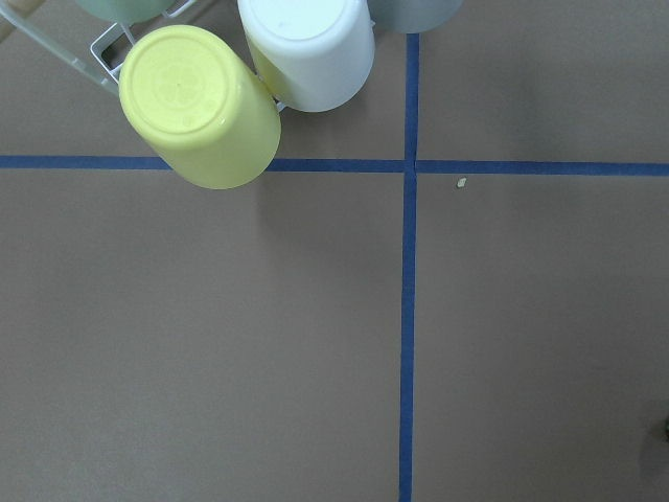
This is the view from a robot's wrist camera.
* **depth of the spot at pixel (50, 146) (inches):** 15.0
* **depth reading for the spot at pixel (336, 381) (inches):** 14.9
* **3D distance between the spot at pixel (148, 408) and the spot at pixel (76, 280) (inches):** 4.5
* **measured depth of the spot at pixel (170, 186) (inches):** 14.9
* **real distance the spot at pixel (336, 381) to the spot at pixel (548, 159) (inches):** 9.3
* **the spot at pixel (76, 280) distance from lens (inches):** 15.0
